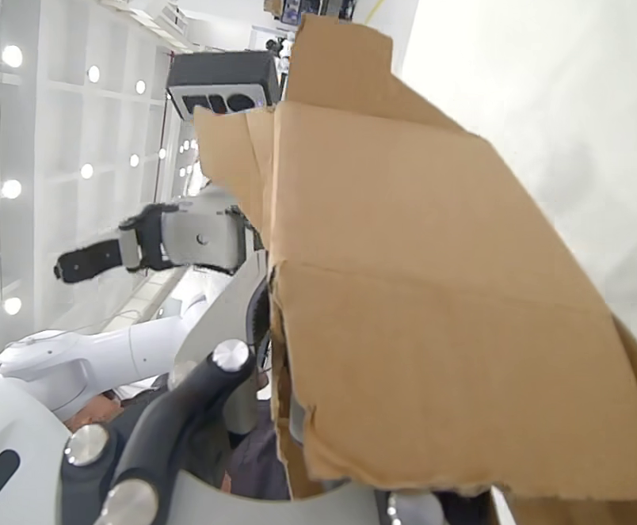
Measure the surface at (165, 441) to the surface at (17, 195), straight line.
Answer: 228.6 in
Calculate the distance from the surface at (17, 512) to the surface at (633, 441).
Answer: 18.7 in
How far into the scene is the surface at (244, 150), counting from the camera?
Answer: 5.8 in
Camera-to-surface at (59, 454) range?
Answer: 15.6 in
